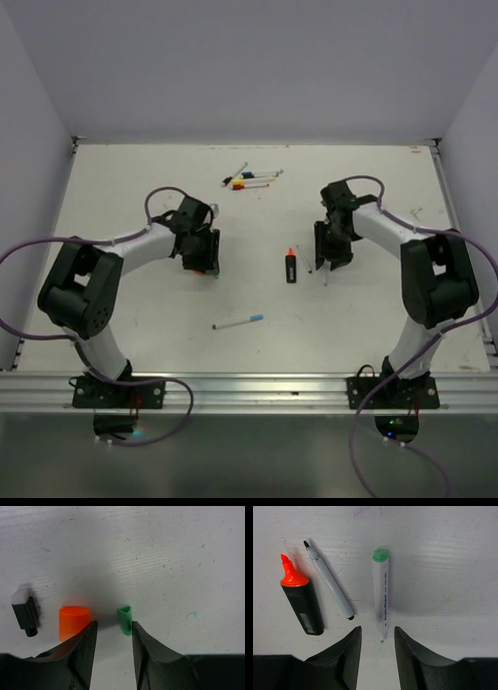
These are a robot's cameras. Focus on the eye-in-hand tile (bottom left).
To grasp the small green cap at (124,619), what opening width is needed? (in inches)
I'd put it at 0.5in.
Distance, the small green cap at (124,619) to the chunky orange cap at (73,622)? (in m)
Around 0.049m, point to point.
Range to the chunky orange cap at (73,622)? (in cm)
Around 13.0cm.
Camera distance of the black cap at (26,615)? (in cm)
Looks like 11.6cm.
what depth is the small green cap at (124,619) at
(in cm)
I'd estimate 15.3cm.
